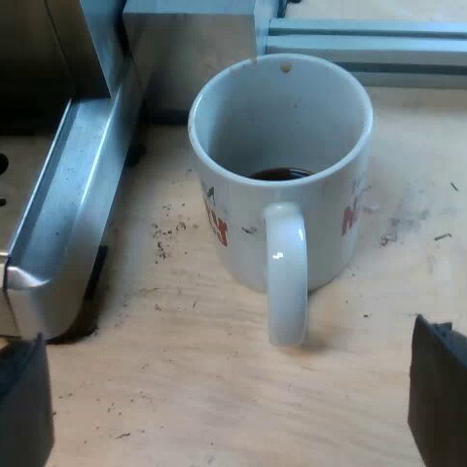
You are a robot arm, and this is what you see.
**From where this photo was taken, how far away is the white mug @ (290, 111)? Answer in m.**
0.312 m.

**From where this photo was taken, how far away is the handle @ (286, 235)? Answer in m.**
0.247 m.

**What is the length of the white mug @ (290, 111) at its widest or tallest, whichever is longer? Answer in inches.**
My estimate is 4.8 in.

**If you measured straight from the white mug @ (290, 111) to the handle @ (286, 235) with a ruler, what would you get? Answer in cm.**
I get 9.3 cm.

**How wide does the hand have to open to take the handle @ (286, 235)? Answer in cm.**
Looks like 1.7 cm.

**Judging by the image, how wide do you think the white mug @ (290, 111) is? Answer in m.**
The white mug @ (290, 111): about 0.077 m.

